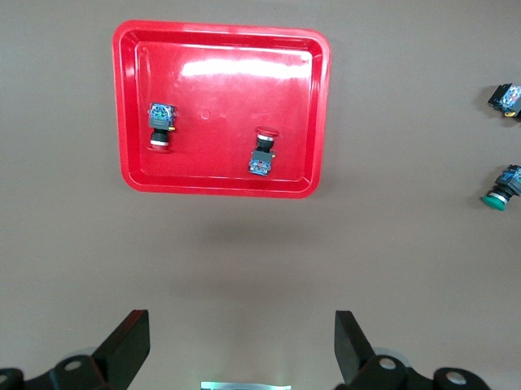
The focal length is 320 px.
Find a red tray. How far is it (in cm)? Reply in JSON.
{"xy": [221, 81], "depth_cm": 51.4}
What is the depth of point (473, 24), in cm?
49.7
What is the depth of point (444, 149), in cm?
54.8
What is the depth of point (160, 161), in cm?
54.7
